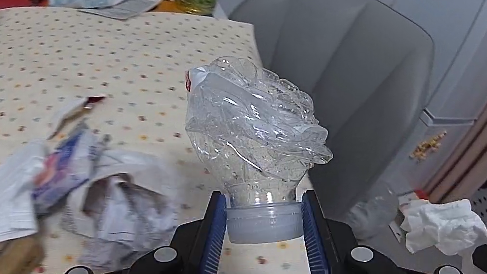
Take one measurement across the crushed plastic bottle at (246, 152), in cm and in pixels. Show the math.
Real size ≈ 5.3 cm
Endpoints: (207, 168), (318, 123)
Size in pixels = √((318 - 207)² + (168 - 123)²) = 120 px
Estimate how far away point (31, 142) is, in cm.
23.1
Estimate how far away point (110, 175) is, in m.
0.169
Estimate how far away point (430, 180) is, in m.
1.345
